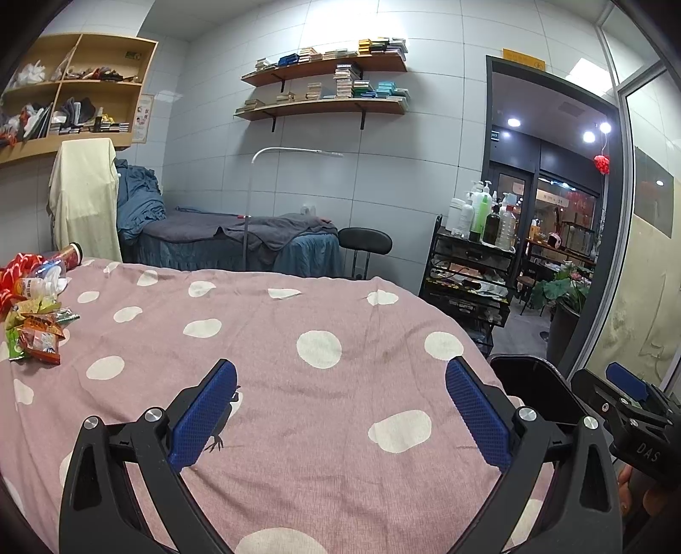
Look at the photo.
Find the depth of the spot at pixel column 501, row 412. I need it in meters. 0.067 meters.
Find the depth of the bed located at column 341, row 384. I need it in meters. 0.333 meters.
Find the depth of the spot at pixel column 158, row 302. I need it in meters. 0.449 meters.
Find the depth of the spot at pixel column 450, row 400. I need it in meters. 0.261 meters.
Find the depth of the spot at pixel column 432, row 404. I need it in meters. 0.261 meters.
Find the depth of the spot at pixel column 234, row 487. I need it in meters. 0.140 meters.
